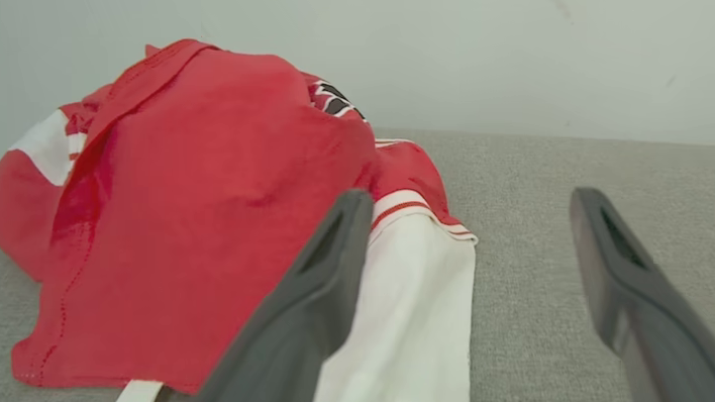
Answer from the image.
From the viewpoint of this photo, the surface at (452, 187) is thirty-two centimetres away.
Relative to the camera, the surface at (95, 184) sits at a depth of twenty-five centimetres.
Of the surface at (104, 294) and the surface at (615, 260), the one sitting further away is the surface at (104, 294).
